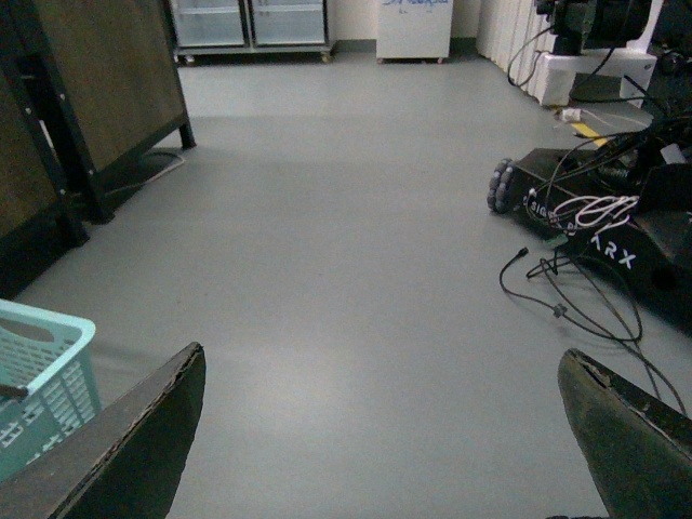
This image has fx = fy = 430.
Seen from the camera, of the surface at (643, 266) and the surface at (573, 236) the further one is the surface at (573, 236).
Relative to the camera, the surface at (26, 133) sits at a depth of 96.0 centimeters.
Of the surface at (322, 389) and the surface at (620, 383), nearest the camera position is the surface at (620, 383).
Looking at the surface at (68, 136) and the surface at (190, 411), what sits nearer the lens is the surface at (190, 411).
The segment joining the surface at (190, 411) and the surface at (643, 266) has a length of 93.8 centimeters.
